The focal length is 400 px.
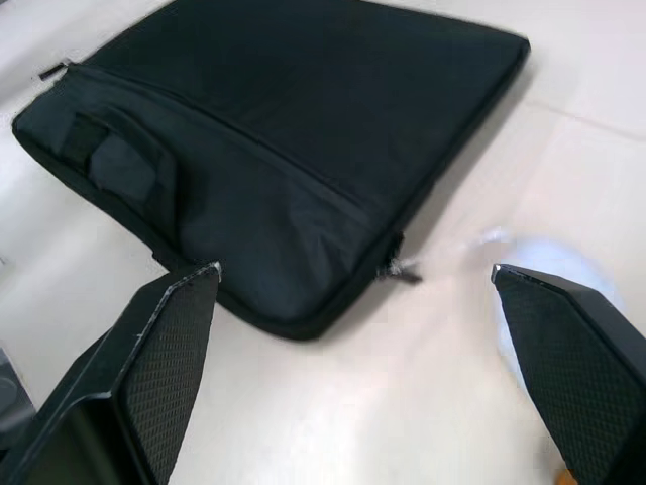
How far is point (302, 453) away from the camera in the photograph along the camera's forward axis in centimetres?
18.9

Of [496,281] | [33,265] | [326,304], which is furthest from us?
[33,265]

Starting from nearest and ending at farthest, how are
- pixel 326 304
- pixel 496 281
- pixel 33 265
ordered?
pixel 496 281
pixel 326 304
pixel 33 265

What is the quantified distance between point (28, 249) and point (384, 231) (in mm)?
273

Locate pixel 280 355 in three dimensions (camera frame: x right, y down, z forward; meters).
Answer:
(-0.024, 0.061, 0.215)

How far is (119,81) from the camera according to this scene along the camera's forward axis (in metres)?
0.336

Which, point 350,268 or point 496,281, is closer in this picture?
point 496,281

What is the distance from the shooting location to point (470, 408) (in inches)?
7.23

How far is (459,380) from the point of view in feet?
0.627

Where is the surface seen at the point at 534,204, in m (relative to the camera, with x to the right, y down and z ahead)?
(0.126, -0.023, 0.235)

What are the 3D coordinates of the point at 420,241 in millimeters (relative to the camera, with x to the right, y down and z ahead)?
(57, 0, 234)

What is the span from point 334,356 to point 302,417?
34mm

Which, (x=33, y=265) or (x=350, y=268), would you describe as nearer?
(x=350, y=268)

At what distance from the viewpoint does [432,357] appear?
0.654ft

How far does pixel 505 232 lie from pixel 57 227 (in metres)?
0.322

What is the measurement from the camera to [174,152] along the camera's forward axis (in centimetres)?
26.8

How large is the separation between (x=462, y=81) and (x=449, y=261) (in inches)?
4.94

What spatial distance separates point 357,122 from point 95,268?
20.5 centimetres

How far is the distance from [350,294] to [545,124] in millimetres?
184

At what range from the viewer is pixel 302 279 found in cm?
20.2

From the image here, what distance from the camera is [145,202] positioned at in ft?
0.820

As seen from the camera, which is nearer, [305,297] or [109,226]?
[305,297]

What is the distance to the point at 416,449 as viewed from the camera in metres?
0.180
